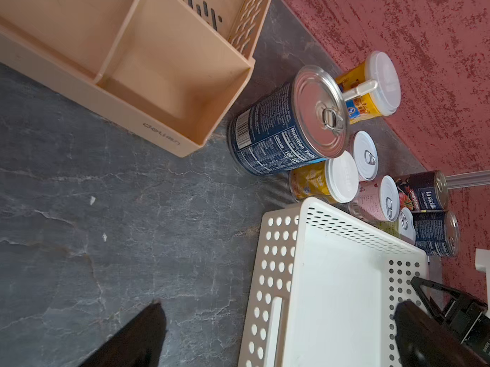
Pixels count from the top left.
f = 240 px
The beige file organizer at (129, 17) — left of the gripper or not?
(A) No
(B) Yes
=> (B)
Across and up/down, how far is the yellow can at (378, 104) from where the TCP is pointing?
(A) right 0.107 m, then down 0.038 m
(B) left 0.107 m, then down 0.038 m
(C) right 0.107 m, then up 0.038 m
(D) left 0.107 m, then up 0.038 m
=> (C)
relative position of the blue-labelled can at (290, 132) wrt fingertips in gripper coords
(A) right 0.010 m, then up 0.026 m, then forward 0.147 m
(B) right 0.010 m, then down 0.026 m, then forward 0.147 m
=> (A)
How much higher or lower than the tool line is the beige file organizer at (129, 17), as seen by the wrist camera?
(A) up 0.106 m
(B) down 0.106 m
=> (A)
